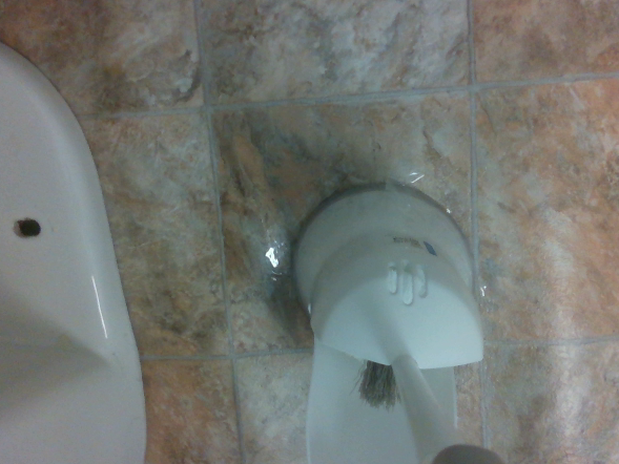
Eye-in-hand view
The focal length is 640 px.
Q: Estimate depth: the holder at [390, 287]. Use a full sentence.
A: The holder at [390, 287] has a depth from the camera of 33.5cm.
Q: Depth check: is the brush at [382, 381] in front of the spot at pixel [160, 157] from the camera's point of view? Yes or no?
A: yes
Q: distance between the holder at [390, 287] and the spot at pixel [571, 405]? Use a full sentence.
A: The segment joining the holder at [390, 287] and the spot at pixel [571, 405] has a length of 25.5cm.
Q: Quick one: how much further out is the spot at pixel [236, 385] than the spot at pixel [313, 448]? Use a full sentence.
A: Seen from the camera, the spot at pixel [236, 385] lies further off than the spot at pixel [313, 448] by about 14.4cm.
Q: What's nearer the camera in this picture, the spot at pixel [296, 445] or the spot at pixel [508, 44]? Use a full sentence.
A: Between the spot at pixel [296, 445] and the spot at pixel [508, 44], the lens is nearest to the spot at pixel [508, 44].
Q: Is the gap between the camera and the spot at pixel [344, 91] smaller than 20cm? Yes or no?
A: no
Q: Tell me the distance between the spot at pixel [508, 44] and the brush at [382, 381]. Use a full sentence.
A: A string stretched from the spot at pixel [508, 44] to the brush at [382, 381] would measure 24.9cm.
Q: Estimate depth: the spot at pixel [571, 405]. Use a full sentence.
A: The camera depth at the spot at pixel [571, 405] is 50.2cm.
